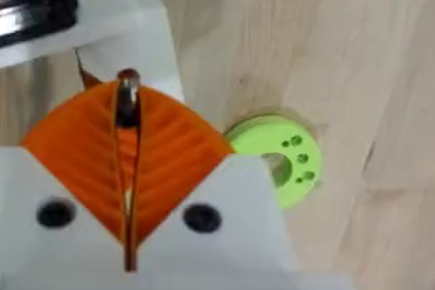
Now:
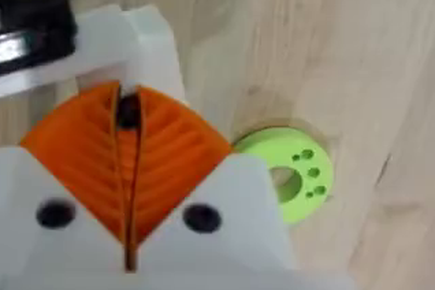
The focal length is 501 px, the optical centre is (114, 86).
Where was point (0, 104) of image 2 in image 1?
[2, 96]
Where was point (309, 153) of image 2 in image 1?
[298, 140]
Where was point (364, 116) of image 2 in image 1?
[349, 104]
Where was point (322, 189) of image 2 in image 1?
[311, 174]
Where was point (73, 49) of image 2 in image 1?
[74, 22]
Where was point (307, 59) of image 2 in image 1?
[293, 49]
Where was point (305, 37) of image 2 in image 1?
[291, 28]
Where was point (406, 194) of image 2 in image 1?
[392, 180]
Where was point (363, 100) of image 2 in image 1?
[348, 88]
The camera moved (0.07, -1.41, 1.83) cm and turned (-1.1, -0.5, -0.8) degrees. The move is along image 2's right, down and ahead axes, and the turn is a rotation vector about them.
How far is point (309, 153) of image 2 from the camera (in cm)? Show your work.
In image 1: (298, 140)
Lens distortion: small
With the camera's turn undone = (298, 140) rotated by (1.1, 0.5, 0.8) degrees = (302, 133)
Disparity in y = 133 − 153 = -20 px
Pixels from centre = 133 − 86 = 47 px
Depth = (focal length × move down − pixels from centre × move ahead) ÷ disparity = (501 × (-1.41) − 47 × 1.83) ÷ (-20) = (-706.41 − 86.01) ÷ (-20) = -792.42 ÷ (-20) = 39.6 cm
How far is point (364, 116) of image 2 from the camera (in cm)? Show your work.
In image 1: (349, 104)
Lens distortion: small
With the camera's turn undone = (349, 104) rotated by (1.1, 0.5, 0.8) degrees = (354, 98)
Disparity in y = 98 − 116 = -18 px
Pixels from centre = 98 − 86 = 12 px
Depth = (focal length × move down − pixels from centre × move ahead) ÷ disparity = (501 × (-1.41) − 12 × 1.83) ÷ (-18) = (-706.41 − 21.96) ÷ (-18) = -728.37 ÷ (-18) = 40.5 cm
